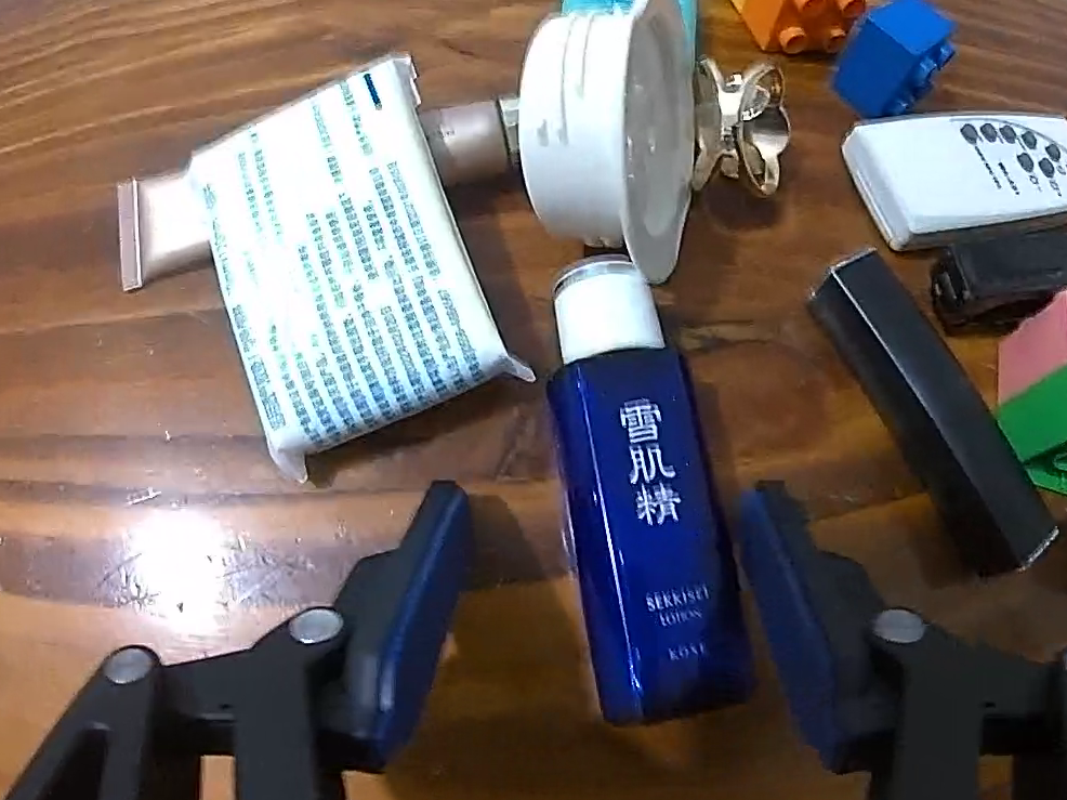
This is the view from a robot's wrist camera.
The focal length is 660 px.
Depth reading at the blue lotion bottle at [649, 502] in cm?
11.1 centimeters
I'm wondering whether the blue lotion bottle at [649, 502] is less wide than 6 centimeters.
yes
